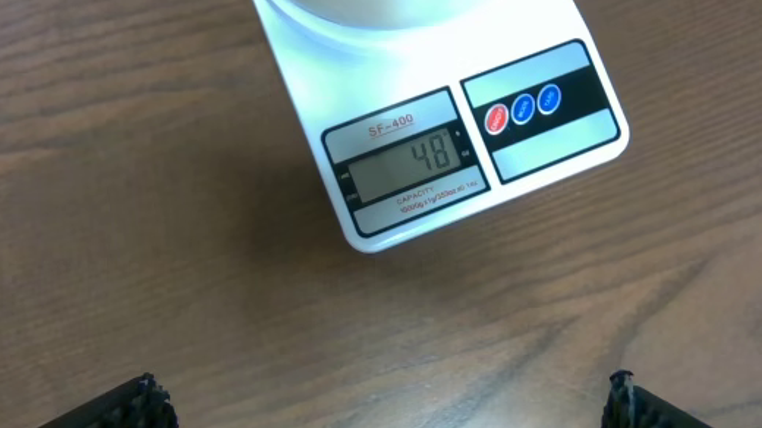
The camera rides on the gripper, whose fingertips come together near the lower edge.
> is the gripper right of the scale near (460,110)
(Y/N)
N
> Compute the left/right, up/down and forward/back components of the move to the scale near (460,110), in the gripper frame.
3.6 cm to the right; 2.9 cm up; 16.6 cm forward
